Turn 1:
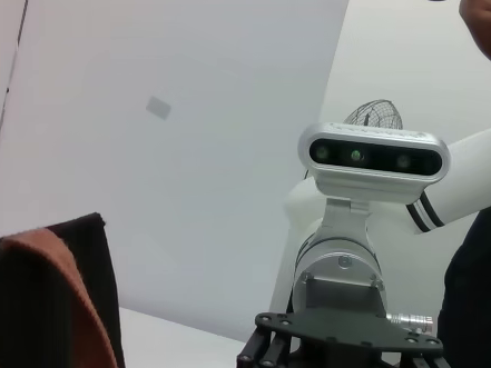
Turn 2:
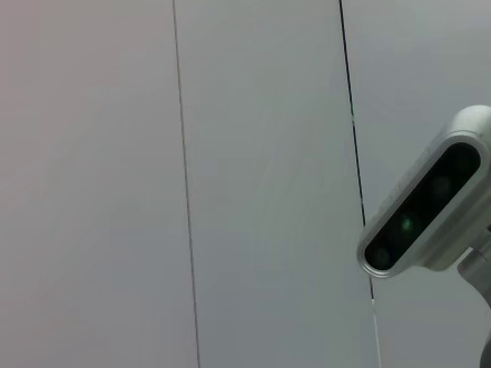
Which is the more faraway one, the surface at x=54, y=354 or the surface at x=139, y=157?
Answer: Of the two, the surface at x=54, y=354 and the surface at x=139, y=157, the farther is the surface at x=139, y=157.
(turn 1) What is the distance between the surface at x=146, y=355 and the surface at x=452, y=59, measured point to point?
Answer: The surface at x=452, y=59 lies at a distance from the surface at x=146, y=355 of about 2057 mm.
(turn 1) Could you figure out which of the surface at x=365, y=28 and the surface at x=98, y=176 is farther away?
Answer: Of the surface at x=365, y=28 and the surface at x=98, y=176, the more remote from the camera is the surface at x=365, y=28.
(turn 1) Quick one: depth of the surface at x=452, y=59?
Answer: From the lens, the surface at x=452, y=59 is about 2505 mm away.
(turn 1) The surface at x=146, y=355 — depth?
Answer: The camera sees the surface at x=146, y=355 at a depth of 753 mm.
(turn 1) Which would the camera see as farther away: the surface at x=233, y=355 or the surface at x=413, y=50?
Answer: Seen from the camera, of the surface at x=233, y=355 and the surface at x=413, y=50 the further one is the surface at x=413, y=50.
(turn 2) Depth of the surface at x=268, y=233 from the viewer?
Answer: From where the picture was taken, the surface at x=268, y=233 is about 764 mm away.
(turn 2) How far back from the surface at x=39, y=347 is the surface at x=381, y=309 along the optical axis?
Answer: The front-to-back separation from the surface at x=39, y=347 back to the surface at x=381, y=309 is 449 mm.
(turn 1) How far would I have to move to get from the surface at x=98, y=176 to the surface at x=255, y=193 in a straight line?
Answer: The surface at x=98, y=176 and the surface at x=255, y=193 are 209 mm apart.
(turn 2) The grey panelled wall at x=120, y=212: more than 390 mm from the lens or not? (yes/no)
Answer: Yes.
